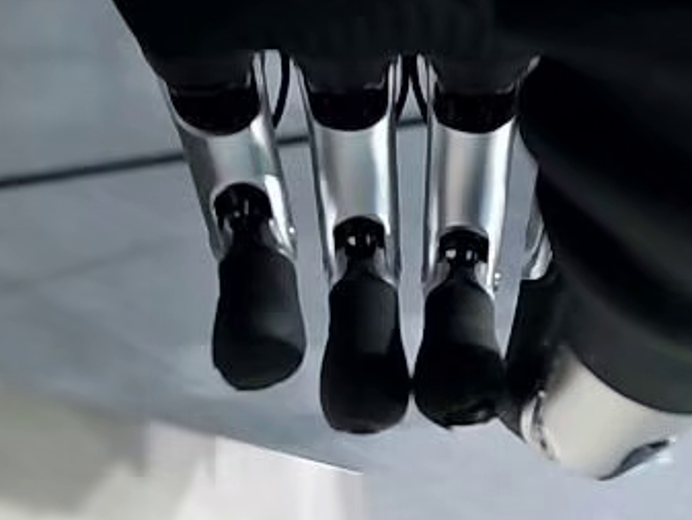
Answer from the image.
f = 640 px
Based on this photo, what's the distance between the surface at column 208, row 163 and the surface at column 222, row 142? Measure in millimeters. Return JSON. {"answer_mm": 6}
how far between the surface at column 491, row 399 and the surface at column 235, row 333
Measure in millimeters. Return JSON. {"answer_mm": 51}
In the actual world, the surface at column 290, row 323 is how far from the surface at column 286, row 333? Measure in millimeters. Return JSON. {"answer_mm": 2}
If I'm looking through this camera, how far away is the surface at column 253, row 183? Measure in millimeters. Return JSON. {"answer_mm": 129}
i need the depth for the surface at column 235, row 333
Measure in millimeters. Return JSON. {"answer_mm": 128}
